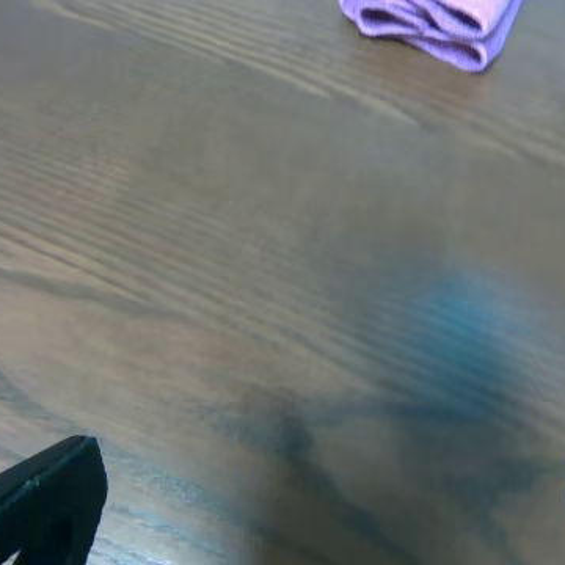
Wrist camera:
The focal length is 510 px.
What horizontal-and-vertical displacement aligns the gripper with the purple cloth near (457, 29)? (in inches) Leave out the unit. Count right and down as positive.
3.3, -3.0
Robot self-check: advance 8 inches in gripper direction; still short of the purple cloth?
Yes.
